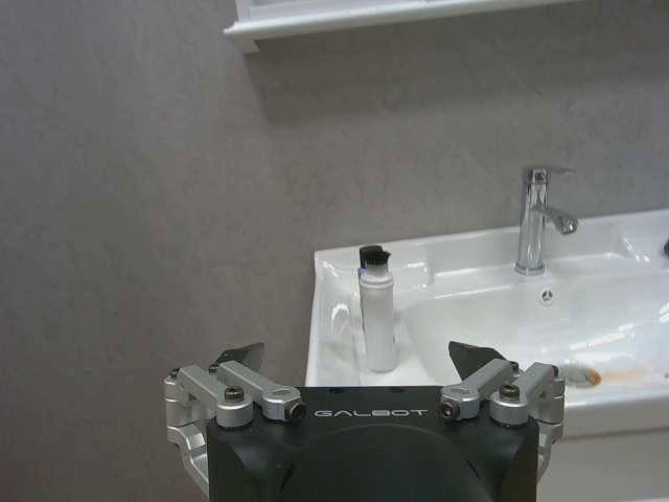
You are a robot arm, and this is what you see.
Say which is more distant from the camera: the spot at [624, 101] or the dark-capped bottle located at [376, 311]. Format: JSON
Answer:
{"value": "spot at [624, 101]"}
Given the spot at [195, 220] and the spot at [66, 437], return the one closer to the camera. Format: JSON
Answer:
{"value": "spot at [195, 220]"}
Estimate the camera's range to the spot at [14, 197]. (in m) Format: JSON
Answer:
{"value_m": 0.761}
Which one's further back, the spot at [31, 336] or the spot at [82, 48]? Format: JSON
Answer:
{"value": "spot at [31, 336]"}
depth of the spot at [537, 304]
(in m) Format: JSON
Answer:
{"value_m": 0.707}
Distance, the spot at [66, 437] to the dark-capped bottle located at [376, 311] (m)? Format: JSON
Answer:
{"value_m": 0.868}
